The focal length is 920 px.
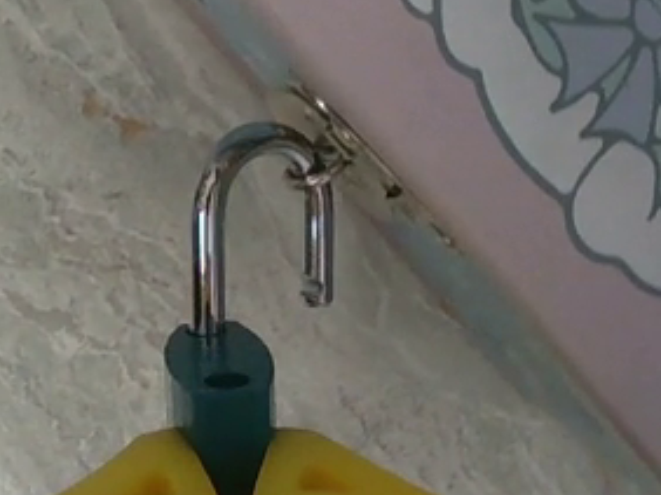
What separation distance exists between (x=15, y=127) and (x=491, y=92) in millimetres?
90

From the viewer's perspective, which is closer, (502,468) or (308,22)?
(308,22)

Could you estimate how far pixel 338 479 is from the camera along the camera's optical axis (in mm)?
85

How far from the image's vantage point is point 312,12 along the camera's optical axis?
0.252ft

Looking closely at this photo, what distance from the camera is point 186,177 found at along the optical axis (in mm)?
154

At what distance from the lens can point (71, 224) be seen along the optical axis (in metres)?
0.150

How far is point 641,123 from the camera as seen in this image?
0.087 meters

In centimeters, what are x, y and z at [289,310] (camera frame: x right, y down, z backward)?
(-0.8, 1.1, -16.5)

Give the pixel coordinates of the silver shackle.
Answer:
[216, 224]

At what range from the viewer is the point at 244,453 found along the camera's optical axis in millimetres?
86

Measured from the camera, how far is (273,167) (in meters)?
0.157

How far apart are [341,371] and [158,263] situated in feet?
0.129

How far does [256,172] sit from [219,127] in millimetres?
10

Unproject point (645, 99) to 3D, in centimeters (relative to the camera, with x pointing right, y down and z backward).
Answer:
(2.9, -1.4, -8.6)

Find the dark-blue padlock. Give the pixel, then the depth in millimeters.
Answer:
(221, 388), 88 millimeters

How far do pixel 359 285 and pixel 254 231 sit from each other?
2.2 cm

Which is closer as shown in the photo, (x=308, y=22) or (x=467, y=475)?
(x=308, y=22)

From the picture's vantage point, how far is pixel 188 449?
0.297 ft
